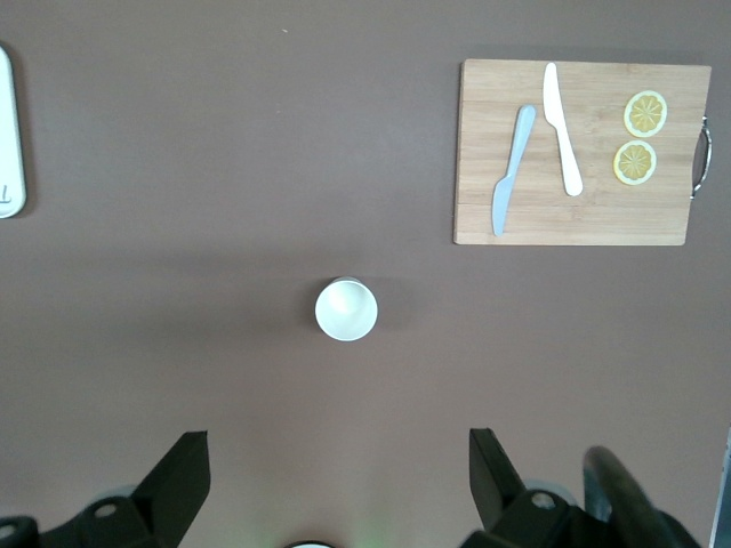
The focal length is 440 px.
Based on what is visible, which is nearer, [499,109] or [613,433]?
[499,109]

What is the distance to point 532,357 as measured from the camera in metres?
0.657

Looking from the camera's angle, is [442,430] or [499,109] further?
[442,430]

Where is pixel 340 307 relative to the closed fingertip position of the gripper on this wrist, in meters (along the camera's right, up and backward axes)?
(-0.026, 0.017, -0.431)

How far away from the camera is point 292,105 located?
1.886ft

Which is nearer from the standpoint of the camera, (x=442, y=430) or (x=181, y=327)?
(x=181, y=327)

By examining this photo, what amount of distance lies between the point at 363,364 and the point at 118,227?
388 millimetres

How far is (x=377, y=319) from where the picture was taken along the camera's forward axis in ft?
2.086

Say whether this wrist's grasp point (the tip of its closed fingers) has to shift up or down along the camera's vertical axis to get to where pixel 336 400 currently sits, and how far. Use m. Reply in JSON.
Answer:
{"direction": "down", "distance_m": 0.125}

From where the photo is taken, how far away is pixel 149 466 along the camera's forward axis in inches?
25.97

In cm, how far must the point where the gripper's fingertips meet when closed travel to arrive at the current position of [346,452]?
55.0

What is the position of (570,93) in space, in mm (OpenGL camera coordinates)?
(268, 243, -582)

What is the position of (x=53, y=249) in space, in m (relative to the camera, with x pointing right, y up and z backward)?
(-0.427, 0.036, -0.593)

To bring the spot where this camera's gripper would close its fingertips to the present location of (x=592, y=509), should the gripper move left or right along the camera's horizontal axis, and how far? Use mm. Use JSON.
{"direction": "right", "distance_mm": 66}

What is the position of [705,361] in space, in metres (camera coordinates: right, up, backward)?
(0.518, -0.131, -0.672)

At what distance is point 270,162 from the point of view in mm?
587

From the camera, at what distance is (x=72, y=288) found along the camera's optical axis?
1.984 ft

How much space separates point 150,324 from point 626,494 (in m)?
0.636

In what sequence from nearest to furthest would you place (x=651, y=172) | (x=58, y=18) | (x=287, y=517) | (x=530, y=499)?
1. (x=530, y=499)
2. (x=58, y=18)
3. (x=651, y=172)
4. (x=287, y=517)

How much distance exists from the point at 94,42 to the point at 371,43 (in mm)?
348

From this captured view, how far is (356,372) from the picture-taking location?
0.649m

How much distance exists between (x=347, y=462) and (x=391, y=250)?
333 millimetres

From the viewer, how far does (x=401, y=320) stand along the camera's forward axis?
0.637 metres

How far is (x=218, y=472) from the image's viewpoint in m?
0.667

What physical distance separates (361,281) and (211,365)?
0.248 m

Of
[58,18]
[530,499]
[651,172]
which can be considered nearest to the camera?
[530,499]

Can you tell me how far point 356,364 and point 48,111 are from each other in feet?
1.730
